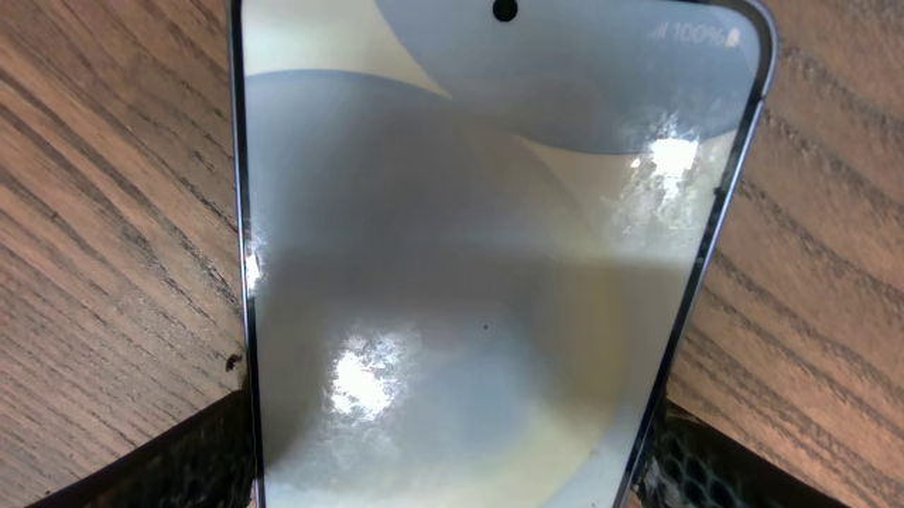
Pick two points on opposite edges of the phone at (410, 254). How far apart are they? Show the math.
Actual size ≈ 8.3 cm
Edge pixels: (245, 254), (708, 254)
Apparent size = 708 - 245 = 463 px
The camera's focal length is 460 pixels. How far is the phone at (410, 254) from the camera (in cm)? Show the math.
Distance from the camera = focal length · actual size / apparent size = 460 · 8.3 / 463 = 8.2 cm
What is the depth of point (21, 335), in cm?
9.1
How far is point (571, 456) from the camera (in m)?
0.10
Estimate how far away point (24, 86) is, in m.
0.07
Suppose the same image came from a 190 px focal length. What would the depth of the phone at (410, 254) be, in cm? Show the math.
Distance from the camera = focal length · actual size / apparent size = 190 · 8.3 / 463 = 3.4 cm
